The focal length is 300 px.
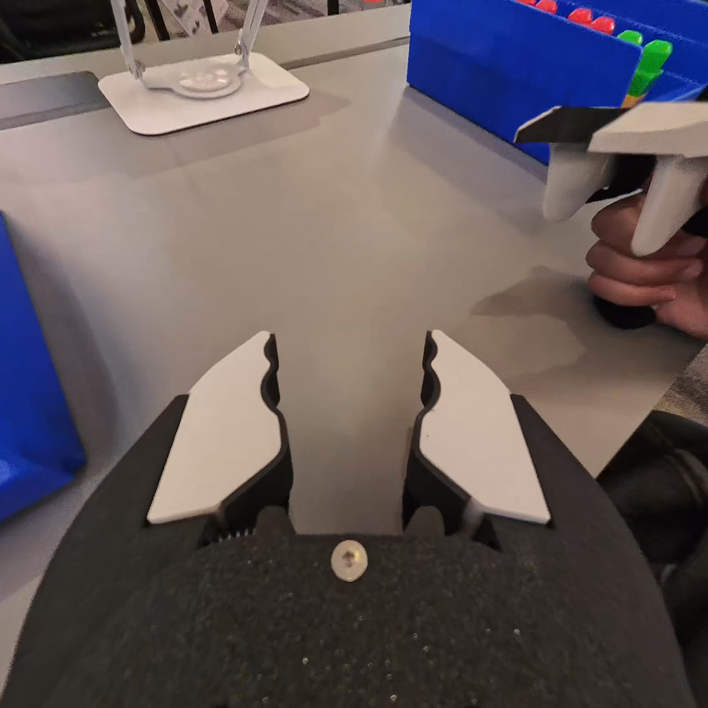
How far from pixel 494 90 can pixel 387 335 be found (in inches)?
13.23

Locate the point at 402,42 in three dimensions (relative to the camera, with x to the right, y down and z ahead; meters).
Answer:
(0.084, -0.532, 0.508)

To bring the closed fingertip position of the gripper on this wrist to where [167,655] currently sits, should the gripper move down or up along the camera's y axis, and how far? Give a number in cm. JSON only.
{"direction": "down", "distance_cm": 5.0}

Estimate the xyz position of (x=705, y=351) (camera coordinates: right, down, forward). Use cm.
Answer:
(128.7, -0.7, 108.9)

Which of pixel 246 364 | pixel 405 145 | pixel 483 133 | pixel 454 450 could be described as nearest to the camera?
pixel 454 450

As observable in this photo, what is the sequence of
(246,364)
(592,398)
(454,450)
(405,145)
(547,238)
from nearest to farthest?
1. (454,450)
2. (246,364)
3. (592,398)
4. (547,238)
5. (405,145)

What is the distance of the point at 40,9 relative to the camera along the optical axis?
3.466ft

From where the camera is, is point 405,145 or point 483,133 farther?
point 483,133

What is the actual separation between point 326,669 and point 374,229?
275 millimetres

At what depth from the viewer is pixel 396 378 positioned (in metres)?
0.194

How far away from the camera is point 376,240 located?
25.9 cm

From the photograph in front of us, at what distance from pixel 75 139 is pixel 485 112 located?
18.01 inches

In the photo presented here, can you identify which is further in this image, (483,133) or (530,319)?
(483,133)

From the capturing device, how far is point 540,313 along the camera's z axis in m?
0.228

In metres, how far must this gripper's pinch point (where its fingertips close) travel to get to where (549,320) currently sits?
0.170

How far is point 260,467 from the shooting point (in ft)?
0.223

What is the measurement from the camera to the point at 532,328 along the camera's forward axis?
220 mm

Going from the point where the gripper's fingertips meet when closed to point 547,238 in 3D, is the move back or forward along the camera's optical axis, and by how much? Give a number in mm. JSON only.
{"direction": "forward", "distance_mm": 129}

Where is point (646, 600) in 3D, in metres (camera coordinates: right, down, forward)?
(0.047, 0.040, 0.048)

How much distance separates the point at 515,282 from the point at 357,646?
26.0 cm

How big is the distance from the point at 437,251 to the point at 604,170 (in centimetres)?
11.3

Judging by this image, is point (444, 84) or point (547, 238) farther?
point (444, 84)

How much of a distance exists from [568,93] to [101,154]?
0.462 m

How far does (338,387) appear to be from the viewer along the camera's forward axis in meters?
0.189

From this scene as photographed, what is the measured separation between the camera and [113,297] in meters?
0.215

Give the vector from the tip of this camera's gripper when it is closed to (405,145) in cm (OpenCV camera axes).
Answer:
(5.9, -22.9, 19.7)

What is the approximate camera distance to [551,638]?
0.041 meters
